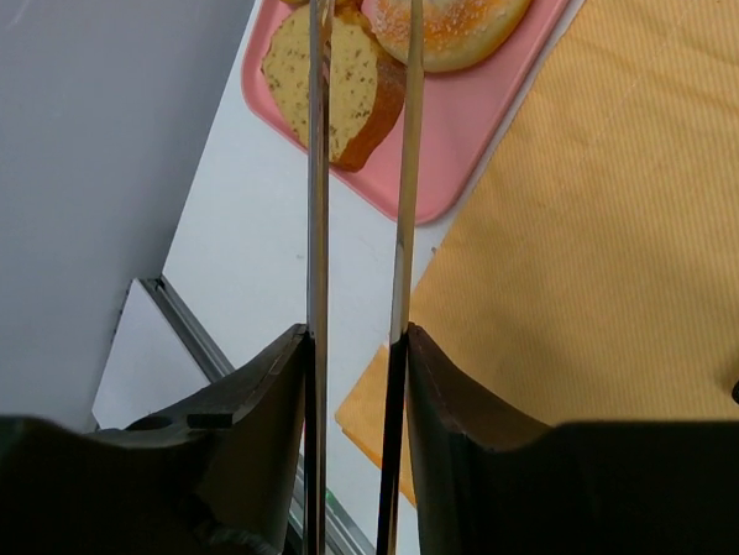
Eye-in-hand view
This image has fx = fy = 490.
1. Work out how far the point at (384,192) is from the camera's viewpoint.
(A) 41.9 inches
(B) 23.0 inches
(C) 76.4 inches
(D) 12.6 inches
(D) 12.6 inches
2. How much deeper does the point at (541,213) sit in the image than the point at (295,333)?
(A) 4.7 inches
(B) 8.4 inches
(A) 4.7 inches
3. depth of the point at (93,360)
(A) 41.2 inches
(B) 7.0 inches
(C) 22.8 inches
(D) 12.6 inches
(C) 22.8 inches
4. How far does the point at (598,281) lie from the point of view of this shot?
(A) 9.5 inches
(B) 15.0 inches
(A) 9.5 inches
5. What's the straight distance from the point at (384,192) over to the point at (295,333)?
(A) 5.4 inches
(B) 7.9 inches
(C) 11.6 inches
(B) 7.9 inches
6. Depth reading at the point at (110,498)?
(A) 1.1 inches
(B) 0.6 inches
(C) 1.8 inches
(C) 1.8 inches
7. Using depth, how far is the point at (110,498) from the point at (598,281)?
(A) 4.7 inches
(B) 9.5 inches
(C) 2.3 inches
(B) 9.5 inches
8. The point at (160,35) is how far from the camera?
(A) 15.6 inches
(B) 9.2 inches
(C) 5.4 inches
(A) 15.6 inches
